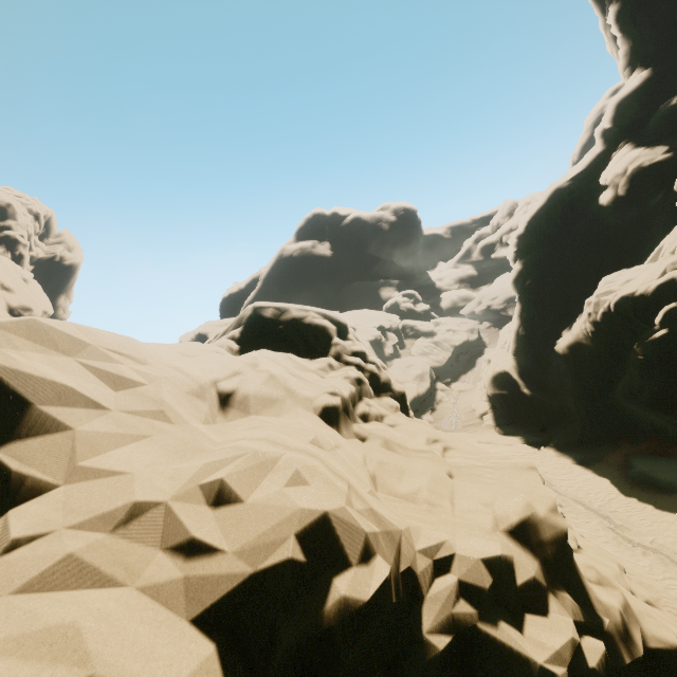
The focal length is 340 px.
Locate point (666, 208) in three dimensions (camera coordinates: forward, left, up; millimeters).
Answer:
(19516, -18936, 7471)

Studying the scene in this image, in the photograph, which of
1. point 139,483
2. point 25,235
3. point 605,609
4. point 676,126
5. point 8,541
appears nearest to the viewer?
point 8,541

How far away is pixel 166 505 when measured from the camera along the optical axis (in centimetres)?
341

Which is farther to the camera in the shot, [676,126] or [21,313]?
[21,313]

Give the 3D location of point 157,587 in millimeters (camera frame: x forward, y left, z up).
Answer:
(2865, 1536, -2109)

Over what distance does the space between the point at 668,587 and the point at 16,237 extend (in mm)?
81443

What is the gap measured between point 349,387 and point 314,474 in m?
4.39

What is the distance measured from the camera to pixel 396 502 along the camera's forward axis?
236 inches

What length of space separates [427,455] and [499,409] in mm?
28862

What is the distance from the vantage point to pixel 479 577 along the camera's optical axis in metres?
4.79

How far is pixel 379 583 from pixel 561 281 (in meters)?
29.0

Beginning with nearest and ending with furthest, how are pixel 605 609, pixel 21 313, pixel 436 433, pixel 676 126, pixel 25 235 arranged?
pixel 605 609 → pixel 436 433 → pixel 676 126 → pixel 21 313 → pixel 25 235

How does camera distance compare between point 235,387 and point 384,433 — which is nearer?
point 235,387

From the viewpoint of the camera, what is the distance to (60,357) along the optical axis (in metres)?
4.34

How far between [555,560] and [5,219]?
79.7 meters

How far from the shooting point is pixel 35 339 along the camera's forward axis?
4195 millimetres

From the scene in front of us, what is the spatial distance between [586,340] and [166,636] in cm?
2541

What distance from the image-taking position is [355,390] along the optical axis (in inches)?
352

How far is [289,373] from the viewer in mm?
7781

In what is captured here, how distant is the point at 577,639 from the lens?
4.75m

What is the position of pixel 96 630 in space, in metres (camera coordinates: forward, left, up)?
(2.42, 1.73, -2.09)

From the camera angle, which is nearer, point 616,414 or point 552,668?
point 552,668

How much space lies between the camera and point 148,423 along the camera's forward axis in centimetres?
439
